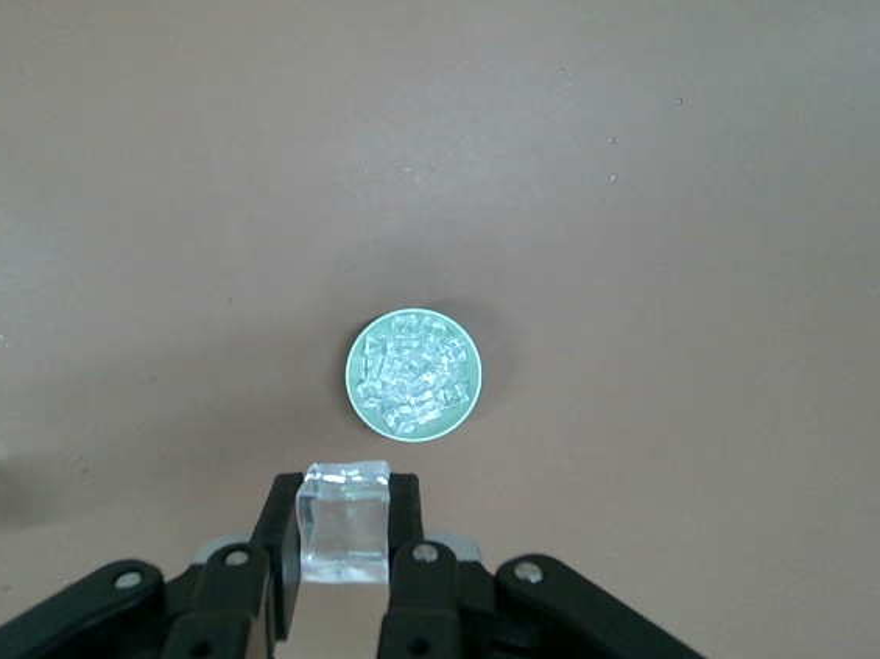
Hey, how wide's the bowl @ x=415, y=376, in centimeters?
13.6 centimeters

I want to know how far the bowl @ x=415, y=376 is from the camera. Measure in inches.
23.9 inches

